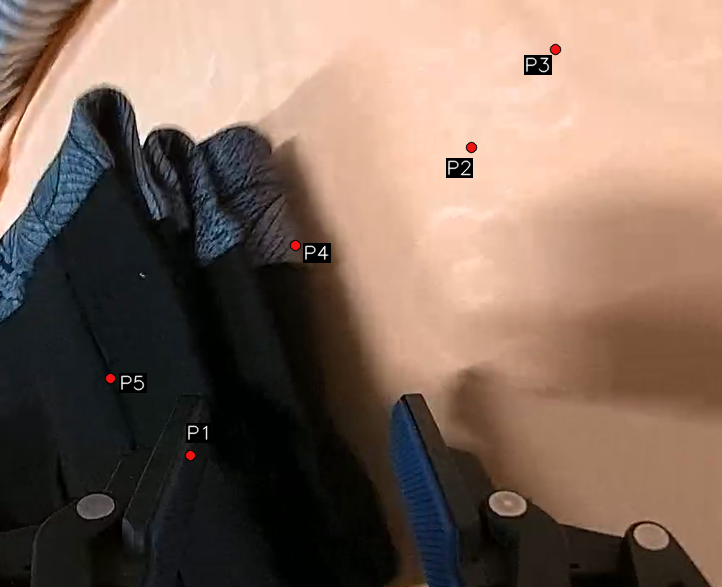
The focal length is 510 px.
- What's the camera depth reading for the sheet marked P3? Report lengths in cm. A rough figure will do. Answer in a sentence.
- From where the picture was taken, the sheet marked P3 is about 14 centimetres away.
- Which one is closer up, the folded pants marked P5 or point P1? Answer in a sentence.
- Of the folded pants marked P5 and point P1, the one in front from the camera's view is point P1.
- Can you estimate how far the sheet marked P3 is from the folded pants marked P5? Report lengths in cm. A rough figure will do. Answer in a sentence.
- Taking depth into account, the folded pants marked P5 and the sheet marked P3 are 17 centimetres apart.
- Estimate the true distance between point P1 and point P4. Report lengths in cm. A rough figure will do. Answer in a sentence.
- The distance separating point P1 and point P4 is roughly 8 centimetres.
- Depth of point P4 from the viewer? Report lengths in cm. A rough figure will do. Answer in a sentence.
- The camera depth at point P4 is 15 centimetres.
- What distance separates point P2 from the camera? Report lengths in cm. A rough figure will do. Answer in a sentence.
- The distance from the camera to point P2 is 15 centimetres.
